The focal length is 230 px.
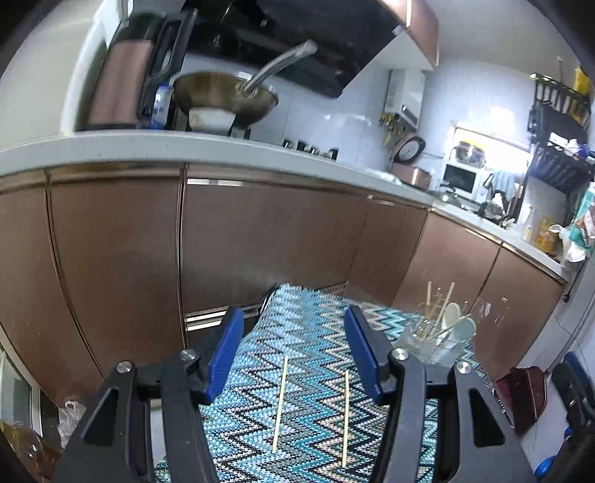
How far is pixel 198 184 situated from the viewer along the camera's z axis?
0.361 m

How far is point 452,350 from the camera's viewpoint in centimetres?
33.5

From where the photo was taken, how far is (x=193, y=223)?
15.30 inches

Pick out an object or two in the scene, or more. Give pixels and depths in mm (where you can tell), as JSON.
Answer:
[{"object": "clear utensil holder", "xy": [431, 344]}, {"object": "zigzag-patterned table mat", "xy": [309, 334], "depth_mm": 452}, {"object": "wok", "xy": [227, 97], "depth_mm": 456}]

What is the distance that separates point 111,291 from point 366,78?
1.643m

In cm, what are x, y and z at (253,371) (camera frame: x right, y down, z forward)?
(-6.8, 20.1, 33.7)

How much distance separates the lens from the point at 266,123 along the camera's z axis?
935 millimetres

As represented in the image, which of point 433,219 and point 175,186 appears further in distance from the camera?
point 433,219

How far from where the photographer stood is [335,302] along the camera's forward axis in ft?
1.894

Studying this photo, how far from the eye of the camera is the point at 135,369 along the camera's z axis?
0.065m

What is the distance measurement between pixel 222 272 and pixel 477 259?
113.2 centimetres

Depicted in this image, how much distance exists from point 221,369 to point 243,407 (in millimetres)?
265

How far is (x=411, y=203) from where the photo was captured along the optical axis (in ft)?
2.896

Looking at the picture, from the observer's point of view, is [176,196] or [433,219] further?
[433,219]

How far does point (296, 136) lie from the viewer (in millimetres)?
1052

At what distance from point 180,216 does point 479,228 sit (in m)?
1.208

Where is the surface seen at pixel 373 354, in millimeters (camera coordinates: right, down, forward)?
(32, 42, 81)

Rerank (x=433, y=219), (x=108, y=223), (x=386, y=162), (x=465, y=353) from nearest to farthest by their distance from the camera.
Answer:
(x=108, y=223) → (x=465, y=353) → (x=433, y=219) → (x=386, y=162)
